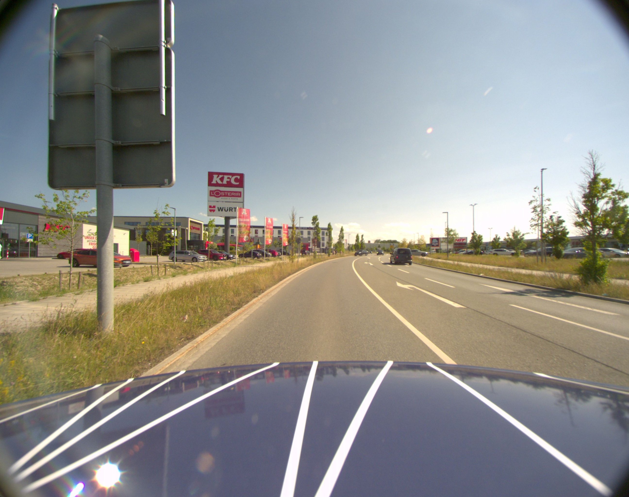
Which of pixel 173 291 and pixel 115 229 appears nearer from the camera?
pixel 173 291

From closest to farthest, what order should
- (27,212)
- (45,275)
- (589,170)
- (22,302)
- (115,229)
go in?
(22,302), (589,170), (45,275), (27,212), (115,229)

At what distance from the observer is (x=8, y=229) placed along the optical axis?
2441 cm

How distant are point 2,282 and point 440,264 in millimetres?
28660

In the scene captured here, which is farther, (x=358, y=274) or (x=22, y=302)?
(x=358, y=274)

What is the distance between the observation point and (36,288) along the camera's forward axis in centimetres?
1140

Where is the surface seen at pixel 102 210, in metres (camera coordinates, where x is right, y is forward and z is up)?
(-3.80, 3.94, 0.72)

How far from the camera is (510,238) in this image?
99.3 ft

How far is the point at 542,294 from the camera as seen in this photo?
8.50 m

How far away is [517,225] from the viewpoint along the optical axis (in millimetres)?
29570

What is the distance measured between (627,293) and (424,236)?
3088 inches

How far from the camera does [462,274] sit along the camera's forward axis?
50.3 feet

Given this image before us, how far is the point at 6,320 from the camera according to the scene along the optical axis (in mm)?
4856

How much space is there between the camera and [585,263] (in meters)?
8.97

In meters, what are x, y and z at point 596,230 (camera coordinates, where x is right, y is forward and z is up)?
(10.99, 8.65, 0.79)

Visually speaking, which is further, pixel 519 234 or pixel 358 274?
pixel 519 234

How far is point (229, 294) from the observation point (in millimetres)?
7116

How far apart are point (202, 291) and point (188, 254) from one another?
23.1 m

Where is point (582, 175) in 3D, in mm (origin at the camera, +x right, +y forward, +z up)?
(10764, 8909, 3025)

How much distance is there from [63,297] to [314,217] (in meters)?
25.8

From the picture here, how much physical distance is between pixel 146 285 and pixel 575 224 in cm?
1862

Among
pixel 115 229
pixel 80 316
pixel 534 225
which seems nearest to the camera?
pixel 80 316

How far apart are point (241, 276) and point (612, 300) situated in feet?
47.8
